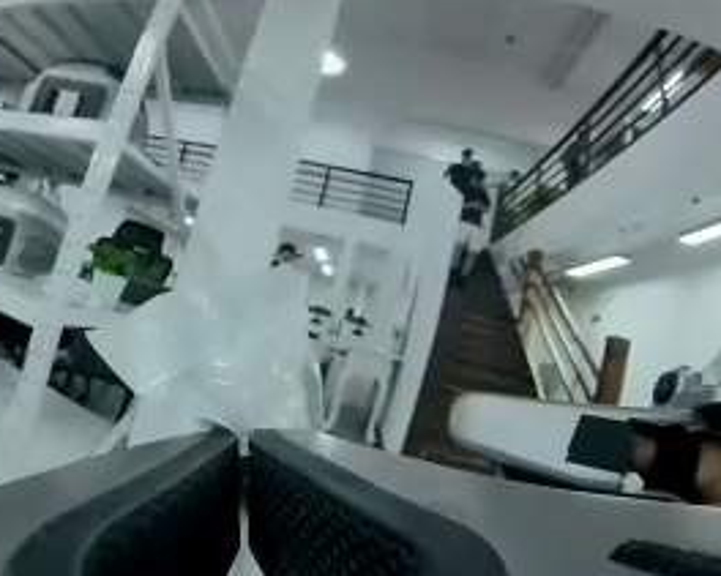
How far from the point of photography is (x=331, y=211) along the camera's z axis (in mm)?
6737

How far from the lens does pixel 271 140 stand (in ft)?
3.954

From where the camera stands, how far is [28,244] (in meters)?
0.926

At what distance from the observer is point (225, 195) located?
3.820 ft

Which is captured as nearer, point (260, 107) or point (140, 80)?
point (140, 80)

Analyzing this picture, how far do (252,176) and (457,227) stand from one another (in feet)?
7.606

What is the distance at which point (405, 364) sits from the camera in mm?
3369

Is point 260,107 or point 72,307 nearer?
point 72,307

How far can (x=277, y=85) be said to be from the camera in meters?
1.212

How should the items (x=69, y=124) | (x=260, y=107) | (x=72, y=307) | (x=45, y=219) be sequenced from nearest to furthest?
1. (x=69, y=124)
2. (x=72, y=307)
3. (x=45, y=219)
4. (x=260, y=107)

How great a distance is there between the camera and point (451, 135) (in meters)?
7.078

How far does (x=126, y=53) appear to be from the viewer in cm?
108.9

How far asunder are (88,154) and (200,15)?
0.524 meters

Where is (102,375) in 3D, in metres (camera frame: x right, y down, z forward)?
(-0.917, 0.352, 1.317)

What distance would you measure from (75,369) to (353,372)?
2.399 meters

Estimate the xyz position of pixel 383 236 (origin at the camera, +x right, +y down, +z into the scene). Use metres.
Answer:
(0.386, -0.825, 6.775)

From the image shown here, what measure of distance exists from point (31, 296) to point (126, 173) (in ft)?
1.647
